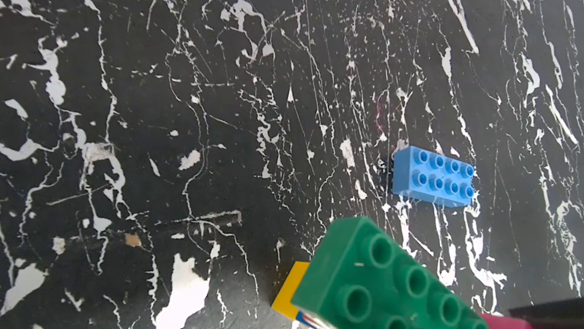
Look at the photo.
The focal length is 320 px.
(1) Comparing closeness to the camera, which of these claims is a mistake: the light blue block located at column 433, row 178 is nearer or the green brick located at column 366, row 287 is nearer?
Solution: the light blue block is nearer
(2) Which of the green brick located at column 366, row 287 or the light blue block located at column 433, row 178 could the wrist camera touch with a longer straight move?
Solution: the light blue block
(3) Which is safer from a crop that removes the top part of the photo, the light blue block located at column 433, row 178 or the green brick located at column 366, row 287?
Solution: the green brick
